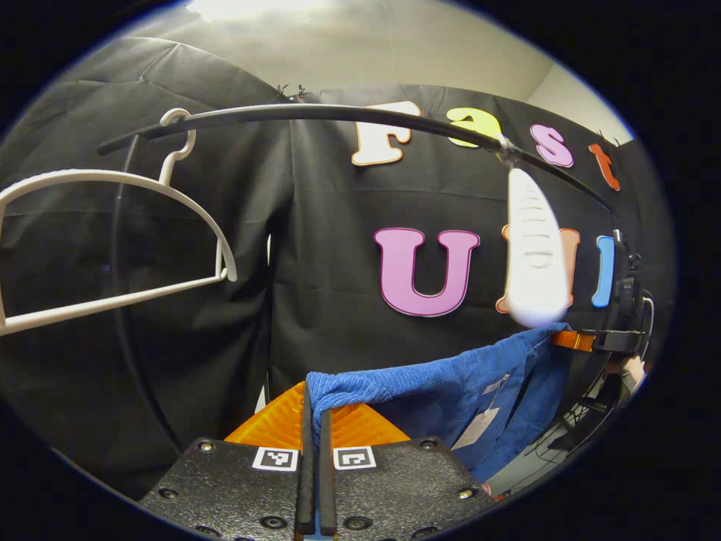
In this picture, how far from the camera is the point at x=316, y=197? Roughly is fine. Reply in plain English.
I'd say 74 centimeters.
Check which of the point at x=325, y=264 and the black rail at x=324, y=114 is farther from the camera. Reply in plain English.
The point at x=325, y=264 is deeper.
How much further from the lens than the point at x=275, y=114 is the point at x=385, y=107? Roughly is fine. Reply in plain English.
My estimate is 53 centimeters.
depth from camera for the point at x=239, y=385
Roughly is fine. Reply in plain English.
I'd estimate 58 centimeters.
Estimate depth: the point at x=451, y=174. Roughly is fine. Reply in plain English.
Looks like 65 centimeters.
